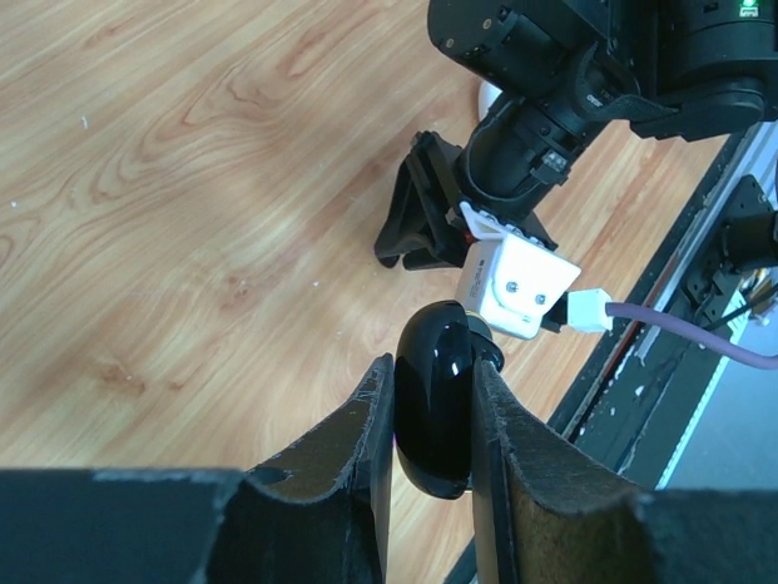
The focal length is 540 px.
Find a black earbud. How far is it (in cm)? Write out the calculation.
Position in the image: (447, 341)
Edge pixels: (413, 482), (464, 309)
Span in pixels = √((464 − 413)² + (482 − 309)²) = 180 px
Real span ≈ 4.7 cm
Depth = focal length × real span / span in pixels = 540 × 4.7 / 180 = 14.1 cm
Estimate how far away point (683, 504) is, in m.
0.035
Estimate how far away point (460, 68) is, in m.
0.474
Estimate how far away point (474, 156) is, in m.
0.311
